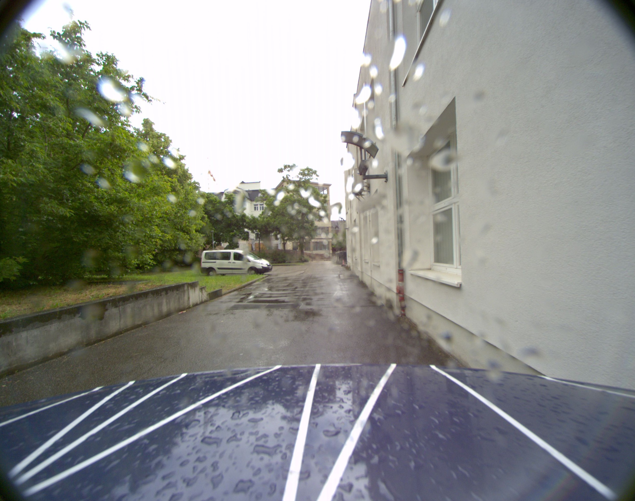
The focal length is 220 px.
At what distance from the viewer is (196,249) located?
22.9m

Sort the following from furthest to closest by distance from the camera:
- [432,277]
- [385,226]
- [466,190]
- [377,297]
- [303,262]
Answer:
[303,262]
[377,297]
[385,226]
[432,277]
[466,190]

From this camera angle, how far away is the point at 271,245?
65211 millimetres

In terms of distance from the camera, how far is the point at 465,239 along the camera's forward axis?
247cm

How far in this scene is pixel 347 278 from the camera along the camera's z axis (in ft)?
41.2

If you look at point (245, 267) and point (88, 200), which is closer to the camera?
point (88, 200)

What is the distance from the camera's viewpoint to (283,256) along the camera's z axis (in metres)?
31.8

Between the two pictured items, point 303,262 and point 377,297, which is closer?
point 377,297

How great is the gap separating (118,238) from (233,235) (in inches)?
945

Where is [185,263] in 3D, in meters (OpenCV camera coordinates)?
(-17.36, 1.40, 29.00)

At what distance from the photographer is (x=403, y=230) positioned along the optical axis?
4737 mm

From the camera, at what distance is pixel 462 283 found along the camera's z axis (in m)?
2.55

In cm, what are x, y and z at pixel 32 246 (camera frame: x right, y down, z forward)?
(-672, -16, 524)

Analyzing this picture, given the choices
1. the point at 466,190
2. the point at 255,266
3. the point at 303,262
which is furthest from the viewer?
the point at 303,262

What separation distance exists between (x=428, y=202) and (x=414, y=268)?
4.31ft

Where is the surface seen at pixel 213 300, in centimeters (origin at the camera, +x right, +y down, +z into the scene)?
(-374, 167, 792)

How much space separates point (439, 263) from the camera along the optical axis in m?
4.33

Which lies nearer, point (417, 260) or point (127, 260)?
point (417, 260)

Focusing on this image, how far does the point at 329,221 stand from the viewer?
64.3 meters

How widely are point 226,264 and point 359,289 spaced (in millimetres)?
10021

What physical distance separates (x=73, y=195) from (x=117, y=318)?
132 inches

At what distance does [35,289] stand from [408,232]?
9.73 meters

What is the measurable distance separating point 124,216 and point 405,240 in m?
7.41
